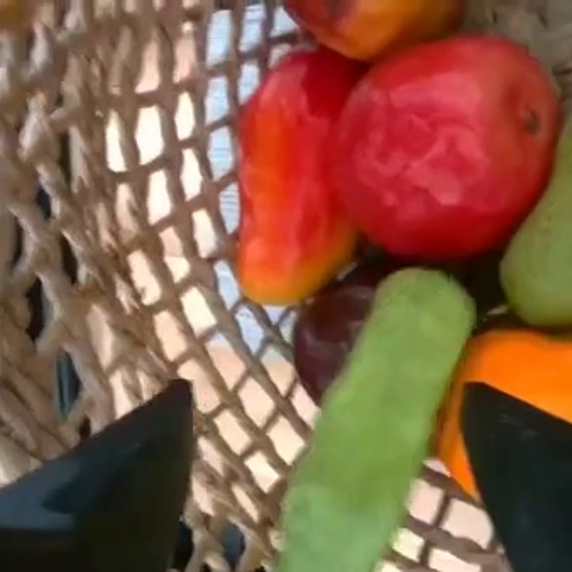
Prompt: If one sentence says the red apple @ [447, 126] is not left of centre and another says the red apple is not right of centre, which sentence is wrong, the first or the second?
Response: The second

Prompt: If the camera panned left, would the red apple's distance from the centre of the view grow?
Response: Yes

